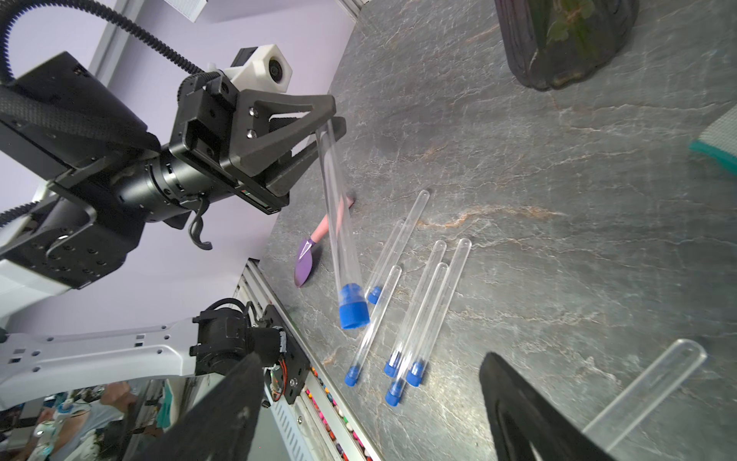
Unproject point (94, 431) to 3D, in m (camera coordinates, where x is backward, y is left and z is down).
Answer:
(-0.871, 0.932, 0.651)

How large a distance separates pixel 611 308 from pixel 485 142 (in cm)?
19.6

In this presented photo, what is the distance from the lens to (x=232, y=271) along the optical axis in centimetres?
70.7

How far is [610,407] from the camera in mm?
184

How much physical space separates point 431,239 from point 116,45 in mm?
632

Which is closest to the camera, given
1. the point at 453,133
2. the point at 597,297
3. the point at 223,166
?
the point at 223,166

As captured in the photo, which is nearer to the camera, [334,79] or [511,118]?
[511,118]

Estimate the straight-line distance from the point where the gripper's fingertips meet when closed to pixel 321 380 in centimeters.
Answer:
36.2

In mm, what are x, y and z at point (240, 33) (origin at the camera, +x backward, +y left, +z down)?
(-573, 290, -394)

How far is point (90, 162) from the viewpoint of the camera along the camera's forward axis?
0.173 meters

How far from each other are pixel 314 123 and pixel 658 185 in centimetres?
26.6

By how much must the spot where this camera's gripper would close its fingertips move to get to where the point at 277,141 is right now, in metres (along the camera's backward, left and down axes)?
(-0.085, 0.065, -0.105)

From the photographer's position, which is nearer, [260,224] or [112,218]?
[112,218]

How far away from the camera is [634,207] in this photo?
20.5 cm

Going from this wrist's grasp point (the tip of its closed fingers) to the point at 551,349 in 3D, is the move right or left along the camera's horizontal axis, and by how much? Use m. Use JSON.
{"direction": "right", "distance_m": 0.151}

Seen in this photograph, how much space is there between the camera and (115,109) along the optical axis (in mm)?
183

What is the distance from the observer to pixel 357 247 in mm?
419

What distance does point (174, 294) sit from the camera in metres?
0.645

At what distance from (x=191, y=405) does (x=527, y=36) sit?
100.2 cm

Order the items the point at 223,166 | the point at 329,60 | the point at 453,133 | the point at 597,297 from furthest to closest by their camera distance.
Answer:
the point at 329,60 > the point at 453,133 > the point at 597,297 > the point at 223,166

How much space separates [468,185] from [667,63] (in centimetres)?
18.3

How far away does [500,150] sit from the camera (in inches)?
11.68

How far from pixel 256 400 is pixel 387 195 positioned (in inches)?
13.30

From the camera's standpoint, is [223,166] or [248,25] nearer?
[223,166]

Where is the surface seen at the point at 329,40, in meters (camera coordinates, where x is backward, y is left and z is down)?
(-0.683, 0.109, -0.454)

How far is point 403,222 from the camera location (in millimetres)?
367

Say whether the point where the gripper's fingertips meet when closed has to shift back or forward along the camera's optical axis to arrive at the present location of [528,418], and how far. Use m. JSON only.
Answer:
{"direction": "back", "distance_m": 0.030}
